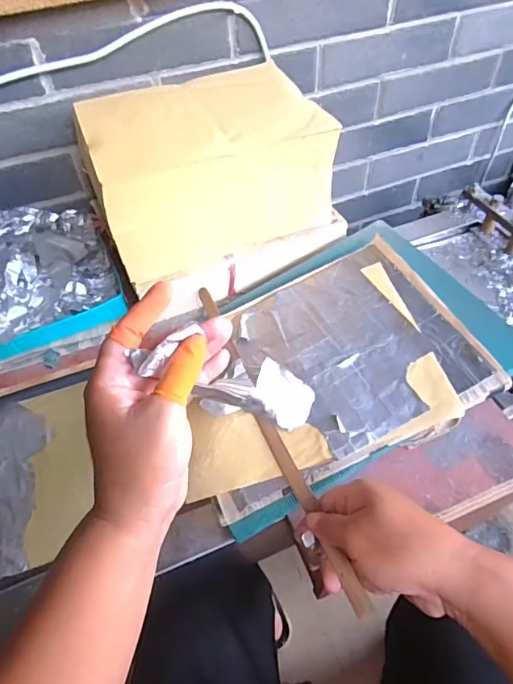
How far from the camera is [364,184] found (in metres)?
0.845

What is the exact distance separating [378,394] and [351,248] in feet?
0.643

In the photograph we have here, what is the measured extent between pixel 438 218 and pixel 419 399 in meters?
0.371

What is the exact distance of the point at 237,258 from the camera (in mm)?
550

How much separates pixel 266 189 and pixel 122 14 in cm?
25.9

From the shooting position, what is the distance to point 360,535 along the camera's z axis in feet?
1.013

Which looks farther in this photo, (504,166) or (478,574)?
(504,166)

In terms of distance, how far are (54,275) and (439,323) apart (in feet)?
1.408

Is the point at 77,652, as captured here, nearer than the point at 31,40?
Yes

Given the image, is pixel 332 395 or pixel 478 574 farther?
pixel 332 395

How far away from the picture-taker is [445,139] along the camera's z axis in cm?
84.5

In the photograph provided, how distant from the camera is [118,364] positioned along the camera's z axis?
0.928 feet

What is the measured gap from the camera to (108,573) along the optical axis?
26.1 cm

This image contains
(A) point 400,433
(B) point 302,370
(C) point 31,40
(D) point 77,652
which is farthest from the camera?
(C) point 31,40

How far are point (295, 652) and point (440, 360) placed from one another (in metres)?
0.672

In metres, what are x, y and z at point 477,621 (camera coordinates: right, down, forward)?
(0.131, 0.165, 0.279)

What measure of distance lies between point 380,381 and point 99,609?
282 millimetres

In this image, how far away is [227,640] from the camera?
463 millimetres

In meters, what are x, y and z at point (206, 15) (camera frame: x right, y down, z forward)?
(-0.059, -0.385, 0.557)

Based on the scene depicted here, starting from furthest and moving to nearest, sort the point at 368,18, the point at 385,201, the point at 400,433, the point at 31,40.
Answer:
the point at 385,201 > the point at 368,18 > the point at 31,40 > the point at 400,433

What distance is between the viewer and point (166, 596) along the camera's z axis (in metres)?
0.459

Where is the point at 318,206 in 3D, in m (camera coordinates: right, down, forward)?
(0.071, -0.156, 0.543)

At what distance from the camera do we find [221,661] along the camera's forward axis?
1.482 feet
